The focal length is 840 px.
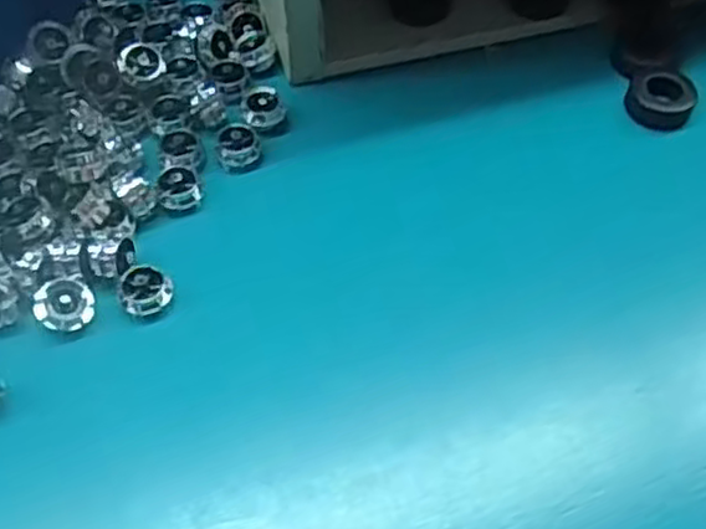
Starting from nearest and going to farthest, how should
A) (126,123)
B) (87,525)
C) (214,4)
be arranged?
1. (87,525)
2. (126,123)
3. (214,4)

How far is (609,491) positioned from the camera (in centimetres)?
35.4

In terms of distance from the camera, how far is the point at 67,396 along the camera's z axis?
0.380 m

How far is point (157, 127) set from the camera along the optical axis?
1.552ft

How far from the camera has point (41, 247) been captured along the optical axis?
402 mm

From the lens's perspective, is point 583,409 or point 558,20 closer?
point 583,409

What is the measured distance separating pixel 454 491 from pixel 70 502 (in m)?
0.160

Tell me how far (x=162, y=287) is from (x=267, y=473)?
0.105 m

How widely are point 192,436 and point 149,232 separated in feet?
0.385

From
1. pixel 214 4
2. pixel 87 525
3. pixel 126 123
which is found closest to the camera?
pixel 87 525

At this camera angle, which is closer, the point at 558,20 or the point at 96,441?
the point at 96,441

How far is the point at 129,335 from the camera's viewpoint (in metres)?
0.400

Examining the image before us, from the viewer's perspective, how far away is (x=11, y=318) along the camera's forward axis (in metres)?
0.393

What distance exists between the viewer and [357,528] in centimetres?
34.4

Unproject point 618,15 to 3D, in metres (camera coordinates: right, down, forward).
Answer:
(0.173, -0.162, 0.546)

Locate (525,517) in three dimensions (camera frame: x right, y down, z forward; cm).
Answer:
(7.1, 10.4, 34.7)

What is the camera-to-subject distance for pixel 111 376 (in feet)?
1.268

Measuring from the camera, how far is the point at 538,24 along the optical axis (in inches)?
21.19

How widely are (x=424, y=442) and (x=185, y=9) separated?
0.318 metres

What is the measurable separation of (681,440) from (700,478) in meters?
0.019

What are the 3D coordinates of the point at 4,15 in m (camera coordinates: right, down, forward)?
(-0.190, -0.136, 0.459)

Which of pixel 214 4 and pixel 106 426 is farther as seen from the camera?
pixel 214 4
